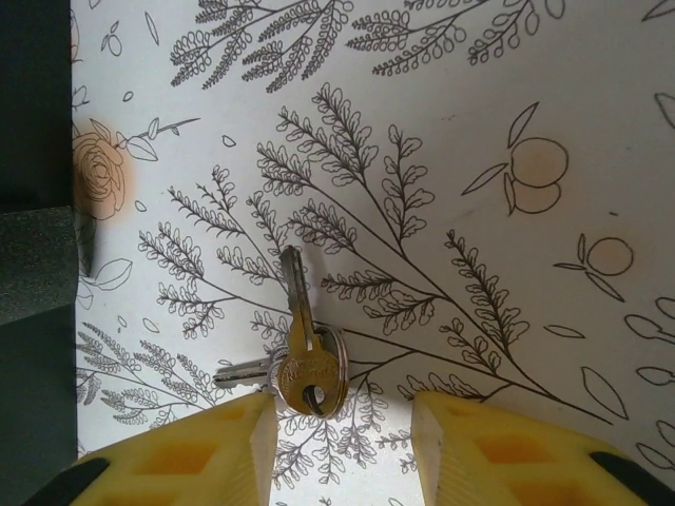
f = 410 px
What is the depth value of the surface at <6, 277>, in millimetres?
About 106 mm
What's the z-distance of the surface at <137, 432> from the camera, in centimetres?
About 14.1 cm
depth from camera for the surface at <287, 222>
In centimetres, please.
About 9.8 cm
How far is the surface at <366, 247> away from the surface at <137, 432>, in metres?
About 0.112 m
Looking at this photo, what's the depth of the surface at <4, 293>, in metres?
About 0.107 m
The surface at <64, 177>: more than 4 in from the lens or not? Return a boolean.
True
